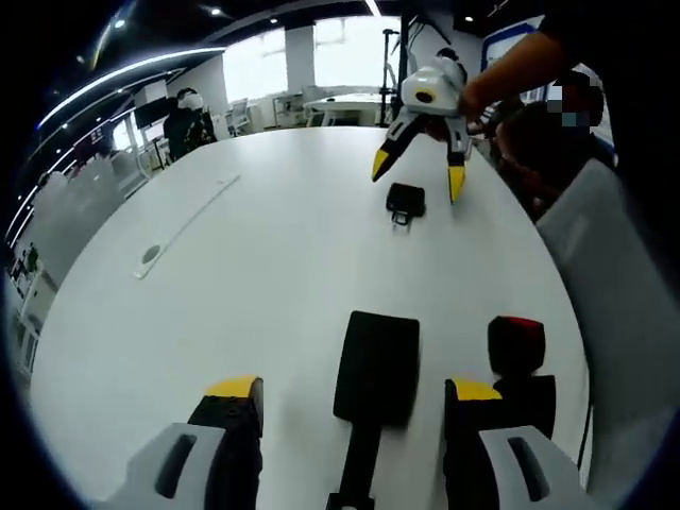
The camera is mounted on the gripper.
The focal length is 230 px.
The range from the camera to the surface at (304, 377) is 0.151 m.
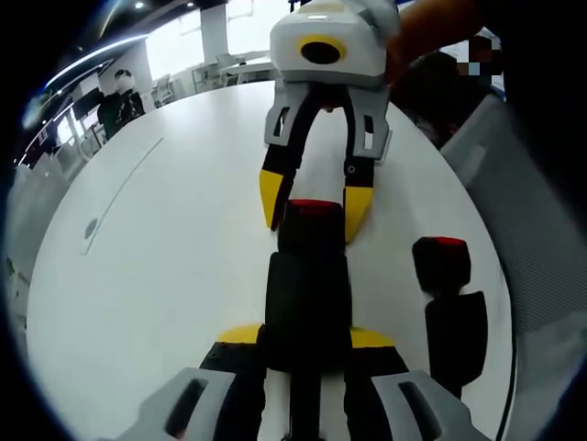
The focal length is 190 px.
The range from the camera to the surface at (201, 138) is 0.281 m.
